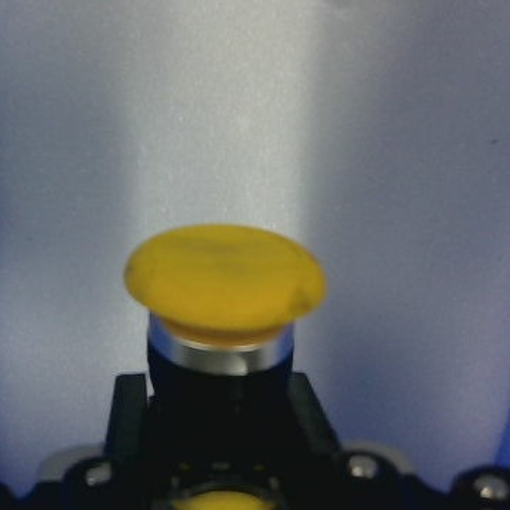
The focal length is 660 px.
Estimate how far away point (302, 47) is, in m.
0.19
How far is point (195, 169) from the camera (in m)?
0.20
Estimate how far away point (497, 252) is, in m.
0.20
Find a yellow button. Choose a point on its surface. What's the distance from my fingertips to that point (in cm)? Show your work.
Where the fingertips would meet: at (210, 413), depth: about 16.0 cm
Yellow button: at (220, 282), depth: about 14.3 cm
Forward = object depth - fingertip depth = 14.3 - 16.0 = -1.7 cm
Right of the fingertips: about 0.1 cm
Down from the fingertips: about -3.4 cm
Straight-line distance = sqrt(forward^2 + right^2 + down^2) = sqrt((-1.7)^2 + 0.1^2 + (-3.4)^2) = 3.8 cm
